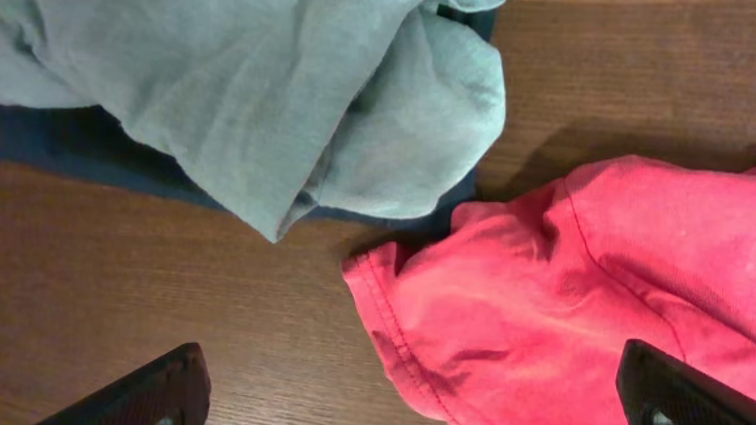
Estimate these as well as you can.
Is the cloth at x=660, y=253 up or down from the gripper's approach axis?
down

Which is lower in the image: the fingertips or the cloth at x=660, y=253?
the fingertips

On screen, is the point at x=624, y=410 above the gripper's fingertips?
no

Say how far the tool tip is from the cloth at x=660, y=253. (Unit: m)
0.133 m

